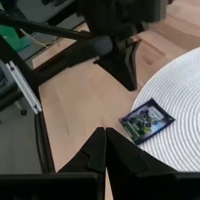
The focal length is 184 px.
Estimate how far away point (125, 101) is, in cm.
37.1
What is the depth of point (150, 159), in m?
0.066
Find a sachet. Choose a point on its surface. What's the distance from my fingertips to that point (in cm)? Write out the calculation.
Where the fingertips would meet: pixel (107, 134), depth ≈ 10.9 cm
Sachet: pixel (146, 120), depth ≈ 31.9 cm
Ahead = object depth - fingertip depth = 31.9 - 10.9 = 21.0 cm
Right of the fingertips ≈ 8.9 cm
Down from the fingertips ≈ 1.1 cm
Straight-line distance = √(ahead² + right² + down²) = √(21.0² + 8.9² + 1.1²) = 22.8 cm
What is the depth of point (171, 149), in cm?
27.3
